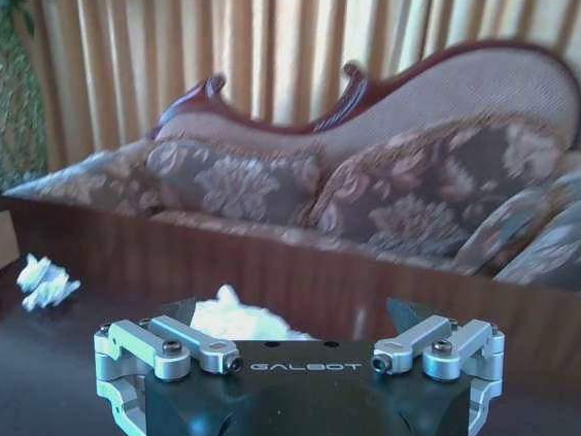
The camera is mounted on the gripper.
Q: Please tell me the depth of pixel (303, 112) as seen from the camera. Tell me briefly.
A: Looks like 2.17 meters.
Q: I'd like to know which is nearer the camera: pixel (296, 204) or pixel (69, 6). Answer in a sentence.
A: Pixel (296, 204) is closest.
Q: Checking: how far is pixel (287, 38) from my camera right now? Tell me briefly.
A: Somewhere near 2.02 meters.
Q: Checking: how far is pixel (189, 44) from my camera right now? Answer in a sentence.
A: It's 2.18 meters away.
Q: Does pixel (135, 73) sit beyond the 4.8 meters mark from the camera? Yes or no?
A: No.
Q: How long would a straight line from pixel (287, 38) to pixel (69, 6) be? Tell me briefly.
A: Close to 1.30 meters.
